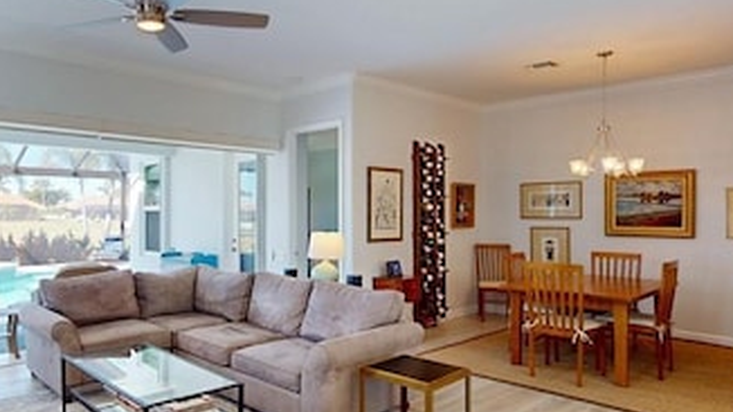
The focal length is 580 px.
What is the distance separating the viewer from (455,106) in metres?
7.52

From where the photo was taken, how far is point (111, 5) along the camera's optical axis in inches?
145

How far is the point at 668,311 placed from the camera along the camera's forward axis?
5254 millimetres

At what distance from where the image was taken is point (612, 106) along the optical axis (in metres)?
7.12

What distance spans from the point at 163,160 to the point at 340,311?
5271mm

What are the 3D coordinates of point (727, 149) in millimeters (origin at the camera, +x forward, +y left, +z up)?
(6465, -3452, 552)

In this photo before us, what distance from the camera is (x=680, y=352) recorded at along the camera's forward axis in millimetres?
6057

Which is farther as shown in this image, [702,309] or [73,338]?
[702,309]

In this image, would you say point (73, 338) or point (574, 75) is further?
point (574, 75)

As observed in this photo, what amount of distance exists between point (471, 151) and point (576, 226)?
60.8 inches

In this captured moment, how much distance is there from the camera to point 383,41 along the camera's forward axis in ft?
15.9

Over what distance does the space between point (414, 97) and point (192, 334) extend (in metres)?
3.85

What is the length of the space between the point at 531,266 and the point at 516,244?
2848 millimetres

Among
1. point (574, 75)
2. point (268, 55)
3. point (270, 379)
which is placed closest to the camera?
point (270, 379)

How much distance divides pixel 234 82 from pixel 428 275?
3091 mm

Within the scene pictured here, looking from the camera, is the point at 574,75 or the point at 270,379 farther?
the point at 574,75

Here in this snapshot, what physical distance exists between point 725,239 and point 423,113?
323 cm

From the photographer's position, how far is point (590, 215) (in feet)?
23.9

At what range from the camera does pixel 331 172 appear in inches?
282

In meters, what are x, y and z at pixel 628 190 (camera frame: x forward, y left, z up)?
(7.04, -2.79, 0.17)

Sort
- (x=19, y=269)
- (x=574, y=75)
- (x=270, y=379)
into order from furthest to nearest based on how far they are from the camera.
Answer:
(x=19, y=269) > (x=574, y=75) > (x=270, y=379)

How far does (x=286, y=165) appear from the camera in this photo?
21.3 ft

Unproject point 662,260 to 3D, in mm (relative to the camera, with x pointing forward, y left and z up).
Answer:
(6832, -3040, -581)
